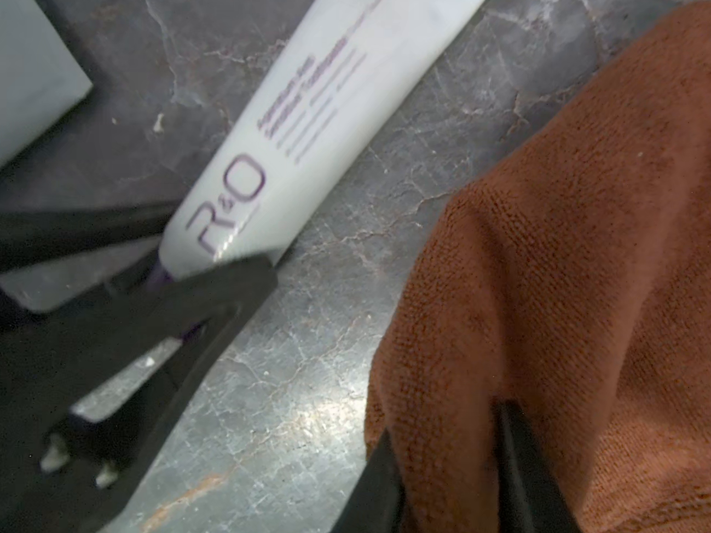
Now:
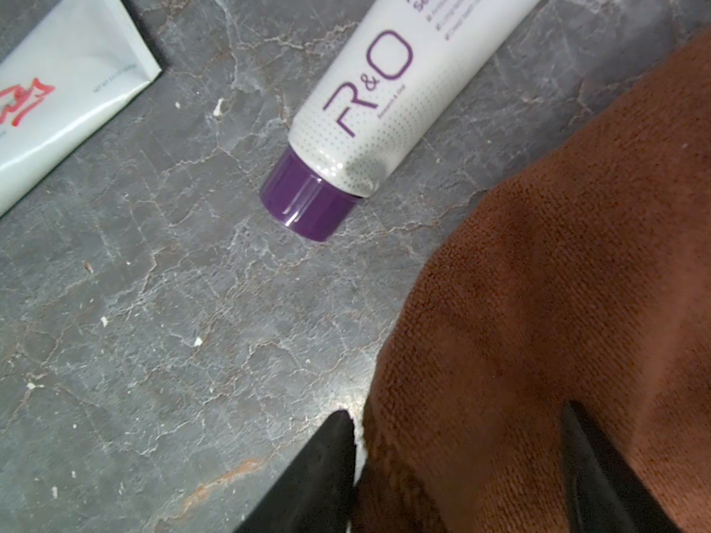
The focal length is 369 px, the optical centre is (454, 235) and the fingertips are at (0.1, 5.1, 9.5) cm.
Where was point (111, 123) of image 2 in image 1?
[41, 141]
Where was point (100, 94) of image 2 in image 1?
[24, 112]
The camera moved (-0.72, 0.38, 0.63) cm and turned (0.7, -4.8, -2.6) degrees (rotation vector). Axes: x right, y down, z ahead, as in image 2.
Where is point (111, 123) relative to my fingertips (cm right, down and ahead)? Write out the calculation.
Match in image 1: (41, 141)
Lens distortion: small, but non-square pixels can throw off triangulation
Depth by eye ≈ 16.1 cm
Right of the camera ≈ -15.0 cm
Down from the camera ≈ -4.6 cm
Offset = (right, down, depth) - fingertips = (-15.0, -4.6, 16.1) - (0.1, 5.1, 9.5) = (-15.1, -9.7, 6.6) cm
Between the fingers? no
